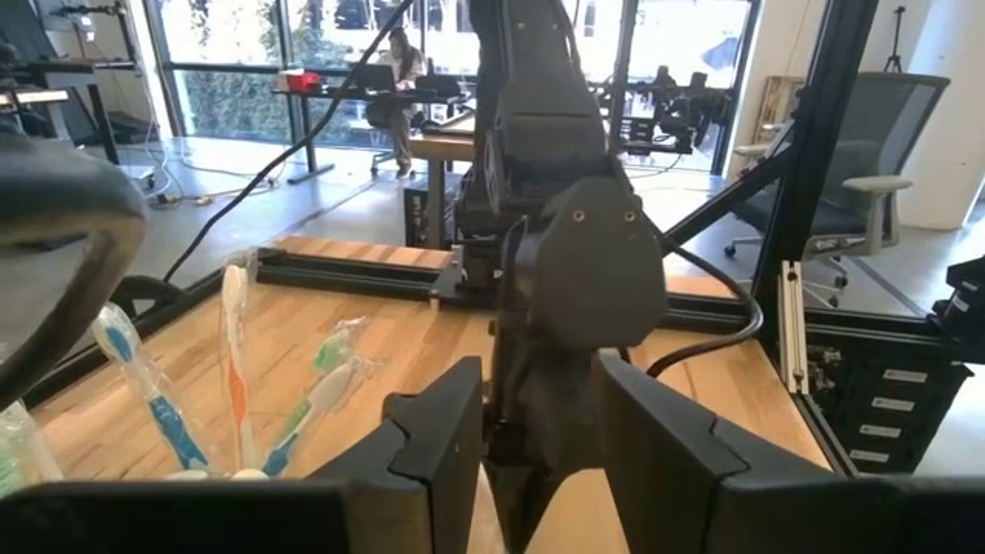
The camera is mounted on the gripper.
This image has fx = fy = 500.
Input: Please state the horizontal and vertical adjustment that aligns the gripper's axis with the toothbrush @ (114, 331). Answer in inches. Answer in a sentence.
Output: Shift 7.8 inches left and 2.0 inches down.
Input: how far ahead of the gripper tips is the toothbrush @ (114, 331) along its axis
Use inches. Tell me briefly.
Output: 4.8 inches in the pointing direction.
